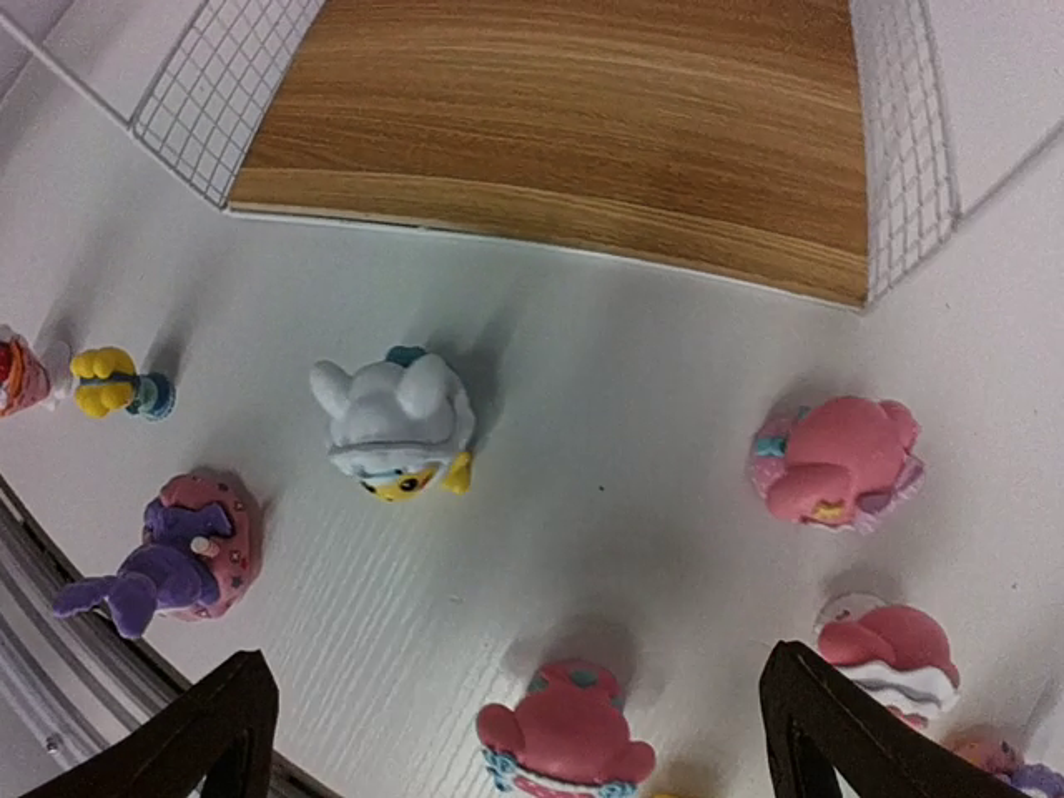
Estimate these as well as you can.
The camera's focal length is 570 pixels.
> Toward the pink-and-white round-headed figurine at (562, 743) in the image: is the white-hooded yellow toy at (401, 414) moved up or down?
down
> is the white-hooded yellow toy at (401, 414) more than 100 mm across
no
> From what you can see on screen, is the pink-and-white round-headed figurine up or down from the small yellow toy at (108, 381)?
down
> In the photo, is the small yellow toy at (108, 381) further right or further left than the pink-and-white round-headed figurine?
left
